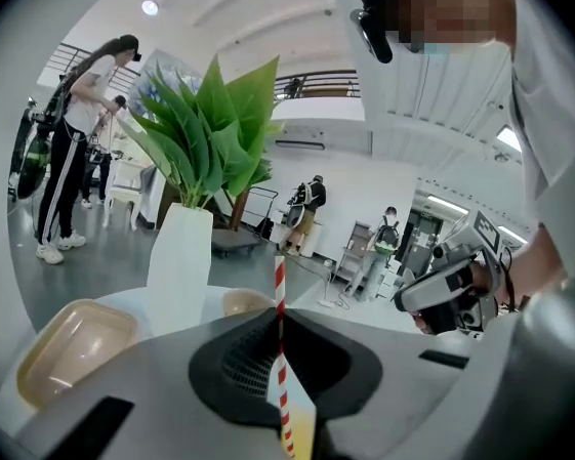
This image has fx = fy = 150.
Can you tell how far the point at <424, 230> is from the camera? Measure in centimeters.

426.0 centimeters

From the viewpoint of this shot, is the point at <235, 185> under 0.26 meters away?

yes

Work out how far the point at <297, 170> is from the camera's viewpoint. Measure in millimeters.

3554 millimeters

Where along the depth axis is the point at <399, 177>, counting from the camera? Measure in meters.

2.669 meters

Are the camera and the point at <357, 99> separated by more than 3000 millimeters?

no

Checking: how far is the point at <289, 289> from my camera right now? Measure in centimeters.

146.6 centimeters

